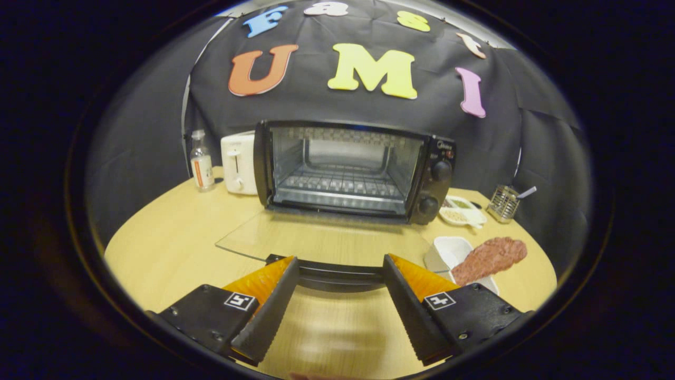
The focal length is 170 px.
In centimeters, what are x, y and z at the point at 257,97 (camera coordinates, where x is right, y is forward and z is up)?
(-34.1, 51.5, 43.6)

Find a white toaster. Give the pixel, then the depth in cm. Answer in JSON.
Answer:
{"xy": [237, 163], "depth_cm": 33.6}

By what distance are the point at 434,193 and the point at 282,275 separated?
270 millimetres

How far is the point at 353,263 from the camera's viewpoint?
0.219 metres

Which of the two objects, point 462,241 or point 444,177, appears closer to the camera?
point 462,241

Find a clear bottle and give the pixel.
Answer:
[202, 161]

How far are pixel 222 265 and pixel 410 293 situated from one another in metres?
0.239

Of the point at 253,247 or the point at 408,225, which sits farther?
the point at 408,225

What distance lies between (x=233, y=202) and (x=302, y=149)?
0.253 meters

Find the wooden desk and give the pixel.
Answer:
(174, 237)

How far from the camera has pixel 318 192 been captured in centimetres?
32.1

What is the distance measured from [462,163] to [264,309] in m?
0.858

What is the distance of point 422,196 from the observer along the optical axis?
0.271 m

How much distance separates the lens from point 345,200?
1.031 feet

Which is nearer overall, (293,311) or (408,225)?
(293,311)

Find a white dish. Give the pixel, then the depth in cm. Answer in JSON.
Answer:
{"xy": [453, 254], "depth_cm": 21.1}

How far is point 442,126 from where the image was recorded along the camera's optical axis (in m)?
0.566

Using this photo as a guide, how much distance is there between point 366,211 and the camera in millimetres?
301

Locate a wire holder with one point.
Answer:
(503,203)

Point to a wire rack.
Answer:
(339, 184)

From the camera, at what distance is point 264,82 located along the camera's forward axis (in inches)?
19.28

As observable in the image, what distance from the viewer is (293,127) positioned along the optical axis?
250mm

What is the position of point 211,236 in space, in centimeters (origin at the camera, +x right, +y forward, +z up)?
(-23.1, 22.2, -8.9)
